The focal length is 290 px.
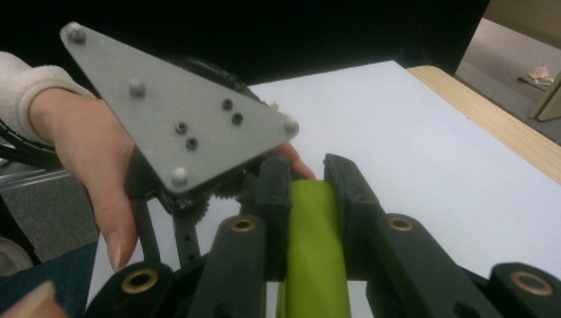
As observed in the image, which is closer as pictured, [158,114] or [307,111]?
[158,114]

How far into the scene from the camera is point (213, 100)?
120mm

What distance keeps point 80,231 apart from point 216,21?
2.999ft

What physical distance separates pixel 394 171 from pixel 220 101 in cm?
28.2

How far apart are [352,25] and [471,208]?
93.3 centimetres

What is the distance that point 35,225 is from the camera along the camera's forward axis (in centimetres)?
109.3

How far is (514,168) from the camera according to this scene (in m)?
0.348

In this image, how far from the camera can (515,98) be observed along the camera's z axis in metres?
1.592

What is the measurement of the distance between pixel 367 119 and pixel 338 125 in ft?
0.152

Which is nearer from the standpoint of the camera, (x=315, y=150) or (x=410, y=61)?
(x=315, y=150)

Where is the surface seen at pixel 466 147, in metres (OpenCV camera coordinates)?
(0.244, -0.015, 0.376)

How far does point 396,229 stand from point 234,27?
33.75 inches

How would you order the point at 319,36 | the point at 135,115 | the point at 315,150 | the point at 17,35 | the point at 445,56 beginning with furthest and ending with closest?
the point at 445,56 > the point at 319,36 > the point at 17,35 > the point at 315,150 > the point at 135,115

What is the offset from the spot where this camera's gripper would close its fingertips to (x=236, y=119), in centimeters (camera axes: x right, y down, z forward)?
(-2.8, -2.3, 1.1)

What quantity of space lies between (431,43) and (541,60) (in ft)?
3.819

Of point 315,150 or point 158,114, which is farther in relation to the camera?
point 315,150

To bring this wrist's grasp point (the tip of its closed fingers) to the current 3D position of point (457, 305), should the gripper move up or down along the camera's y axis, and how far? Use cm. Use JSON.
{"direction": "down", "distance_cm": 1.8}

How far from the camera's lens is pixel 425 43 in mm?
1364

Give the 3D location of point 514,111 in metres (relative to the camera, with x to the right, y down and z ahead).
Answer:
(1.234, -0.250, 1.507)

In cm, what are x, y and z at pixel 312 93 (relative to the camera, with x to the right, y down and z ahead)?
(5.3, -10.8, 47.4)

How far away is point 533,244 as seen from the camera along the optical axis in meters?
0.276

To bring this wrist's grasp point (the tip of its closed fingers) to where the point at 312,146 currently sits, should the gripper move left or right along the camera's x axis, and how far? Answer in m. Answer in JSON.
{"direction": "right", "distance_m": 0.034}

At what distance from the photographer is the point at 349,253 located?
0.258 ft

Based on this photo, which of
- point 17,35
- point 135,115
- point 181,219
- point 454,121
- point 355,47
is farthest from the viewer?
point 355,47

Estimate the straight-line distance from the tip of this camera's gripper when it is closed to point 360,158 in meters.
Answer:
0.268

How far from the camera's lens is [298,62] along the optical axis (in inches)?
40.29

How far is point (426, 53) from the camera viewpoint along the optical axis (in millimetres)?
1387
